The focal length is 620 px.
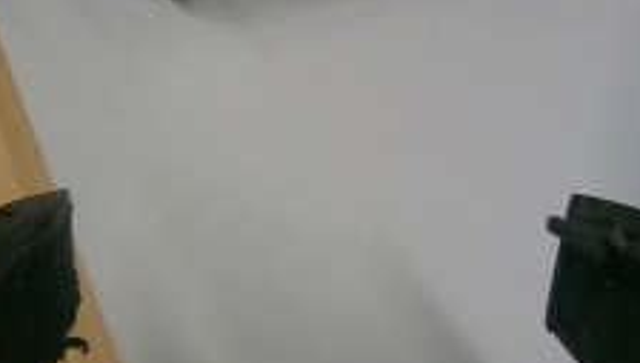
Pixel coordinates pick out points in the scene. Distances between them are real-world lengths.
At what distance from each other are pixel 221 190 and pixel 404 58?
0.378 ft

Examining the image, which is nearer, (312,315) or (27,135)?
(312,315)

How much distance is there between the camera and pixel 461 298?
0.681ft

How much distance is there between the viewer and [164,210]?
0.209 m

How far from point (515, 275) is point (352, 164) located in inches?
2.73

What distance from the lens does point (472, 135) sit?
261mm

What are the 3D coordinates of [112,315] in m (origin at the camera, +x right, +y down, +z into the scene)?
(-0.062, 0.040, 0.180)

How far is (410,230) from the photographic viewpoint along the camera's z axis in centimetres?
22.2

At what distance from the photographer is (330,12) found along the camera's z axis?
30.1 centimetres

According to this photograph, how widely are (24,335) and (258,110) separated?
182 millimetres

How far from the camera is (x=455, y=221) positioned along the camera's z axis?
0.229m

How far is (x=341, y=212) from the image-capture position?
0.728ft

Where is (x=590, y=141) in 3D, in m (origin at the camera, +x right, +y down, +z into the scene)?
(0.111, -0.016, 0.272)

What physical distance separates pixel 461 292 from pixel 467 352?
21 mm

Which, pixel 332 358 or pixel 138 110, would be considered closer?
pixel 332 358

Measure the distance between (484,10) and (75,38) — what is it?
0.655 feet

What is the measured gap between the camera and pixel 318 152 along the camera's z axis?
23.9cm

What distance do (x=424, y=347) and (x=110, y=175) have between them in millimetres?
120

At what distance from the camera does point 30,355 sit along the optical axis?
7.5cm

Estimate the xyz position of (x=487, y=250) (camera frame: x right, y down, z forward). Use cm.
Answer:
(5.7, 2.4, 22.3)

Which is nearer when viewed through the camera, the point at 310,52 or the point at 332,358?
the point at 332,358
